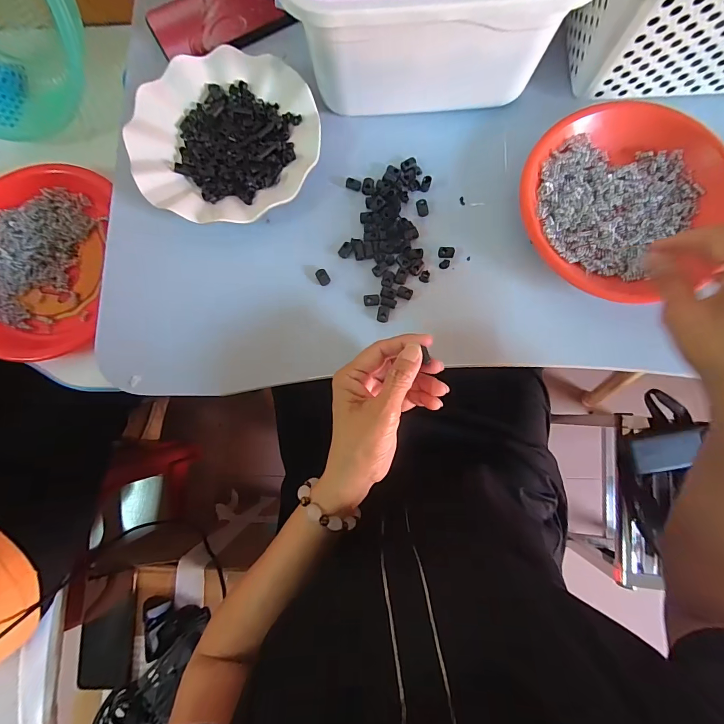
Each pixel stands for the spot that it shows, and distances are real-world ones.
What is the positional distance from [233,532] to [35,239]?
559 millimetres

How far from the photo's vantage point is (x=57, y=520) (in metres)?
0.819

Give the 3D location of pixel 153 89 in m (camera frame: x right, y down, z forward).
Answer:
(-0.207, -0.271, 0.363)

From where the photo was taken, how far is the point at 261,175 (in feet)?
1.168

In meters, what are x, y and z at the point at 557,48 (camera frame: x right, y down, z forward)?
(0.202, -0.324, 0.377)

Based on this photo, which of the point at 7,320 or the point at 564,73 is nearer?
the point at 564,73

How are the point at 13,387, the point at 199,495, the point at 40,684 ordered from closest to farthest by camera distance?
the point at 40,684
the point at 13,387
the point at 199,495

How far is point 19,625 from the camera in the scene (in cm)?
48.5

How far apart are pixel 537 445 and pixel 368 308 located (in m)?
0.340

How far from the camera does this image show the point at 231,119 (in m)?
0.369

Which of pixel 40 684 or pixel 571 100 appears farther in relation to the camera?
pixel 40 684

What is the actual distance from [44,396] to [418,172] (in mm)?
859

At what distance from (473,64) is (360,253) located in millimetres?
187

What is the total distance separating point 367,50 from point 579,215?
24.1 cm

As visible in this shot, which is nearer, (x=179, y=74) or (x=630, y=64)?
(x=630, y=64)

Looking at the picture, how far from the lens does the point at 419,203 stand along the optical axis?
36.7cm

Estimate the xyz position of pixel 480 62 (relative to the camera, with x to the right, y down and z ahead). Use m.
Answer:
(0.103, -0.261, 0.318)

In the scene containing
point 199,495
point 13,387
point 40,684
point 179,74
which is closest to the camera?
point 179,74

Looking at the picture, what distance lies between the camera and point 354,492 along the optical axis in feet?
0.946

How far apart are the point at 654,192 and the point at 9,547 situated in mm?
872

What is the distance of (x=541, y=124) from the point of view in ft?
1.235

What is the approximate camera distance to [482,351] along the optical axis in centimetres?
35.3

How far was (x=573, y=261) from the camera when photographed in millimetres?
347
